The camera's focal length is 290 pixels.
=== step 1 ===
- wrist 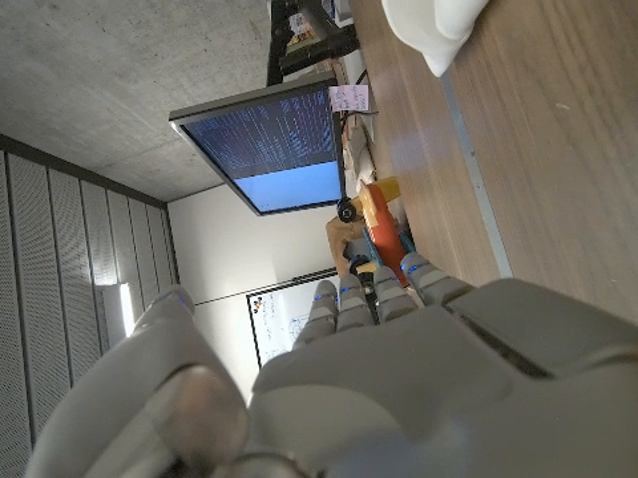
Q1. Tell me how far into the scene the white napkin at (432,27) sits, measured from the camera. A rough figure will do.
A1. 0.21 metres.

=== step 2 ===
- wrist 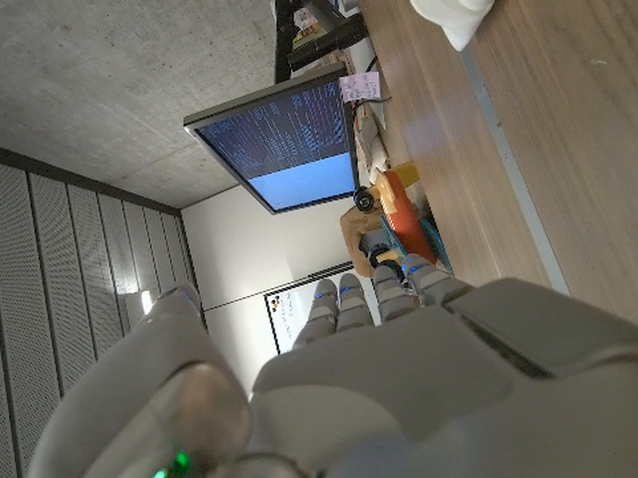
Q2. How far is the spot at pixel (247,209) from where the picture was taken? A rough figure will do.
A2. 2.45 metres.

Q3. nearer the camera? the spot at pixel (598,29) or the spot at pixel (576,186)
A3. The spot at pixel (598,29).

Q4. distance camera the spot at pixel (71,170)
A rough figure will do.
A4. 1.54 metres.

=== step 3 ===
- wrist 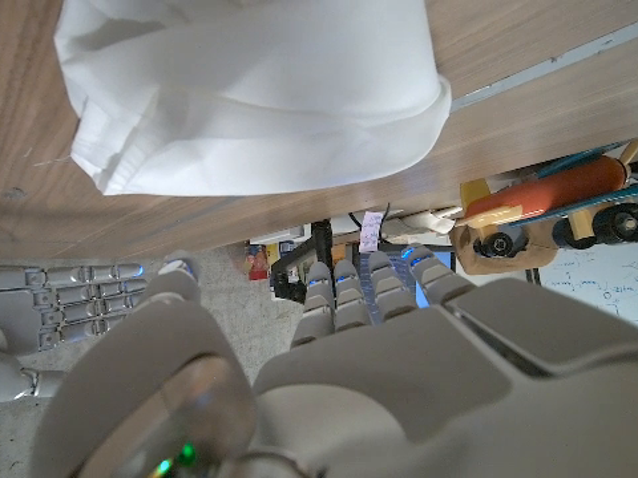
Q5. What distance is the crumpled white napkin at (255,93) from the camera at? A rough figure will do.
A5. 0.14 metres.

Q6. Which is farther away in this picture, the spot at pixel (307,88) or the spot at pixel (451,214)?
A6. The spot at pixel (451,214).

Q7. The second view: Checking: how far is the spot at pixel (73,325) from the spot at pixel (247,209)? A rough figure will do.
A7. 1.45 metres.

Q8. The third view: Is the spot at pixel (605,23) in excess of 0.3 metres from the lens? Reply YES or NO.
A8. NO.

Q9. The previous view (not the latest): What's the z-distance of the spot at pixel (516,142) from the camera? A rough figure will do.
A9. 0.25 metres.

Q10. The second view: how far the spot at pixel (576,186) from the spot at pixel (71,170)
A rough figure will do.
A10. 2.09 metres.

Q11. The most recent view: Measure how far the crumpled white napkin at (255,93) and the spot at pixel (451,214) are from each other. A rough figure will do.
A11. 0.93 metres.

